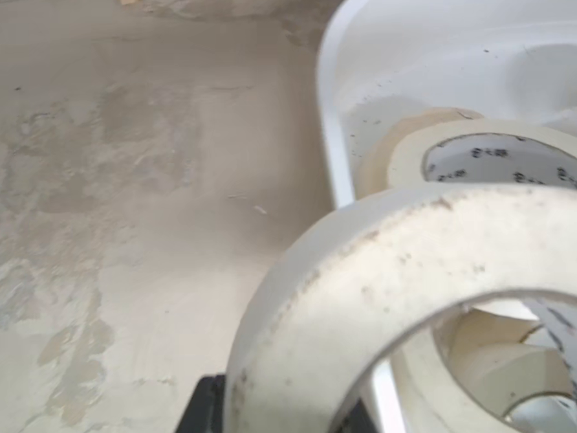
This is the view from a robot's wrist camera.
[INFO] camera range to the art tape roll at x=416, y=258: 8 cm
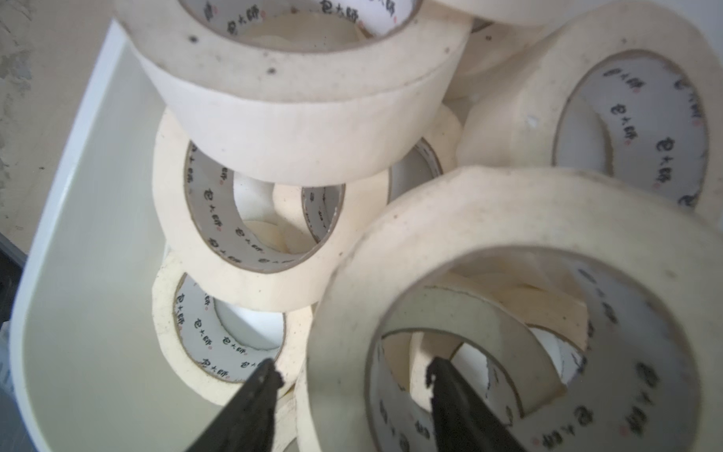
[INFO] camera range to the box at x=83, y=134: 12 cm
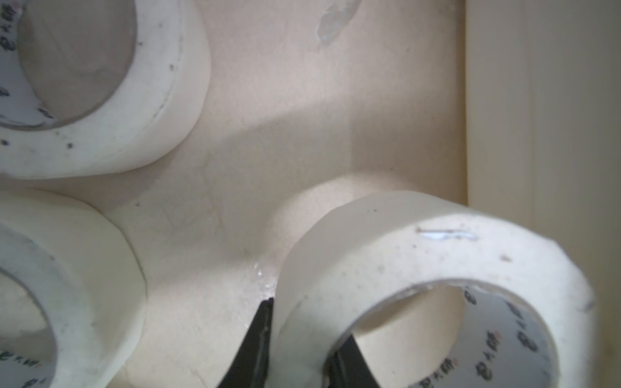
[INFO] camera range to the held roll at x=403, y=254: 6 cm
